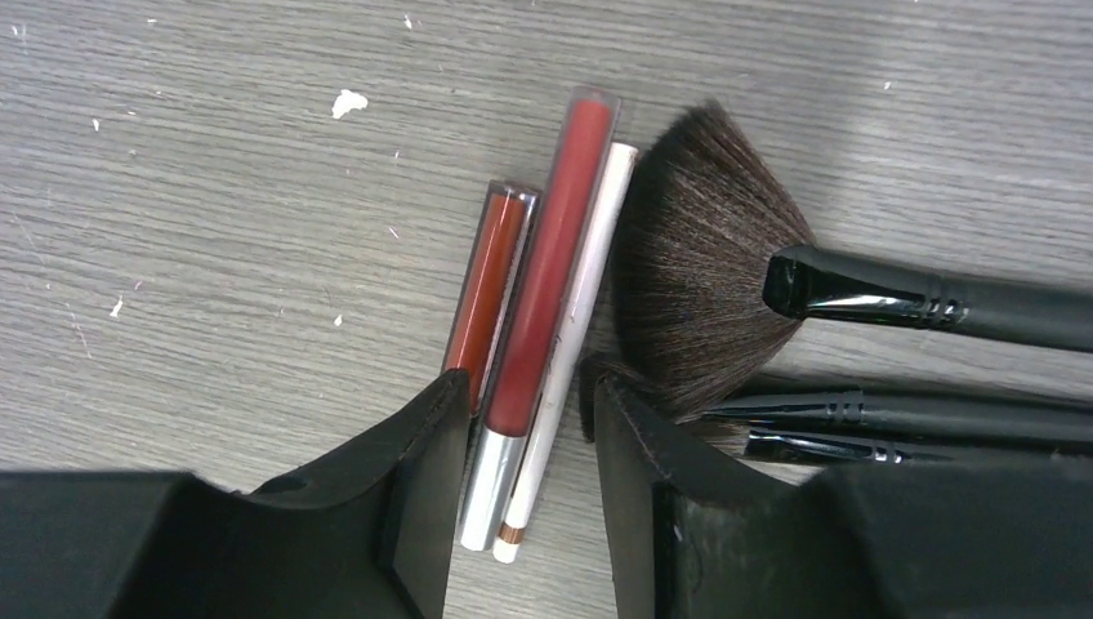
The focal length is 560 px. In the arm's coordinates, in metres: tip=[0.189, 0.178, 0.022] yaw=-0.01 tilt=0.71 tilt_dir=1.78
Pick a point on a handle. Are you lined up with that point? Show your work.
Handle: pixel (825, 284)
Going straight down, the gripper lands at: (528, 383)
Gap right in the picture ≈ 0.074 m
Gap up in the picture ≈ 0.028 m
Picture right, in the arm's axes = (cos(yaw), sin(yaw)) = (cos(-0.01), sin(-0.01)) = (1.000, -0.010)
Picture up, in the arm's axes = (-sin(yaw), cos(yaw)) = (0.010, 1.000)
Move = gap right × picture right + gap up × picture up = 0.074 × (1.000, -0.010) + 0.028 × (0.010, 1.000) = (0.074, 0.027) m
New position = tip + move = (0.189, 0.178) + (0.074, 0.027) = (0.263, 0.205) m
Distance to move = √(0.074² + 0.027²) = 0.079 m
Lined up (within 0.02 m)? 0.079 ≥ 0.02, so no
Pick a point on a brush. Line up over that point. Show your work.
Brush: pixel (722, 271)
Going straight down, the gripper lands at: (528, 383)
Gap right in the picture ≈ 0.050 m
Gap up in the picture ≈ 0.030 m
Picture right, in the arm's axes = (cos(yaw), sin(yaw)) = (cos(-0.01), sin(-0.01)) = (1.000, -0.010)
Picture up, in the arm's axes = (-sin(yaw), cos(yaw)) = (0.010, 1.000)
Move = gap right × picture right + gap up × picture up = 0.050 × (1.000, -0.010) + 0.030 × (0.010, 1.000) = (0.050, 0.029) m
New position = tip + move = (0.189, 0.178) + (0.050, 0.029) = (0.239, 0.207) m
Distance to move = √(0.050² + 0.029²) = 0.058 m
Lined up already (within 0.02 m)? 0.058 ≥ 0.02, so no
